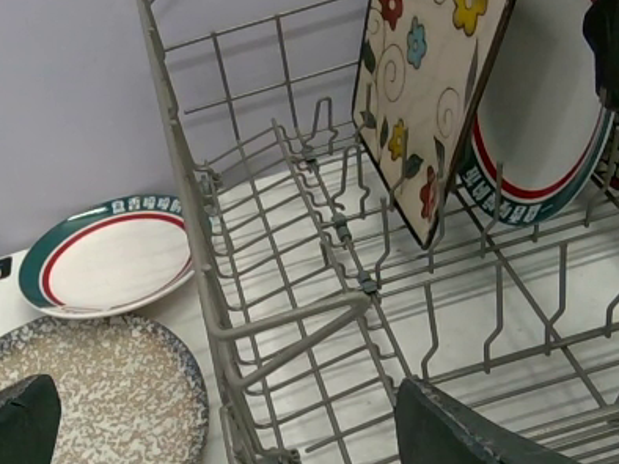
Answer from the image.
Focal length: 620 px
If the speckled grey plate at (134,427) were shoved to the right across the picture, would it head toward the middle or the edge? The middle
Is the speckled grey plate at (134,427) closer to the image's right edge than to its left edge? No
